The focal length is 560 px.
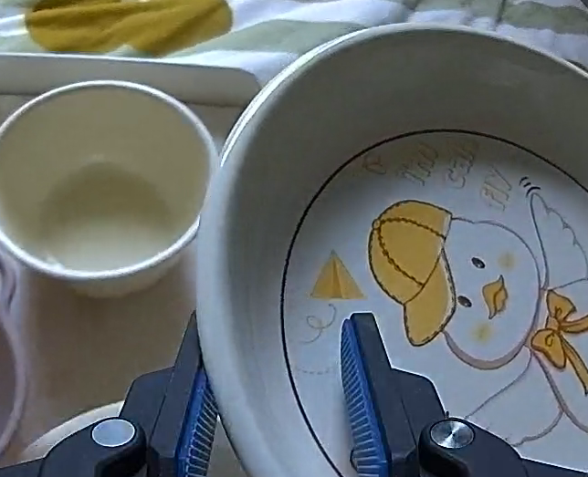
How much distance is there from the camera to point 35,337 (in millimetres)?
239

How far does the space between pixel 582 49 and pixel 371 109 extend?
2.547 ft

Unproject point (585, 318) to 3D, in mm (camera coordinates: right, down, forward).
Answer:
(87, 25, 151)

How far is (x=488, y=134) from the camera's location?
170mm

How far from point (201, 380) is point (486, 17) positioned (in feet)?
2.548

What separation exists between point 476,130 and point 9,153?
0.198m

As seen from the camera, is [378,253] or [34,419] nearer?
[378,253]

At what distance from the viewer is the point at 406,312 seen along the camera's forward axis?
0.139 metres

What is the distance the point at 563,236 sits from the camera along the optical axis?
16.3 cm

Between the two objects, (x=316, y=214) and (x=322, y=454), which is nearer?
(x=322, y=454)

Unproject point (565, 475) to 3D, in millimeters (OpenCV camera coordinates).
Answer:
(42, 38, 75)

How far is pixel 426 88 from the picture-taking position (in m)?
0.158

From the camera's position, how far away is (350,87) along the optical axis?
0.145m

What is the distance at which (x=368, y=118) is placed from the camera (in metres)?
0.151

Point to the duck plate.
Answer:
[477,285]

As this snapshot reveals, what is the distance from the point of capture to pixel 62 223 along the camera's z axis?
0.844 ft

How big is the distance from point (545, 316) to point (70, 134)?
22.3 cm

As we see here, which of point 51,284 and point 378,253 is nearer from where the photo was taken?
point 378,253
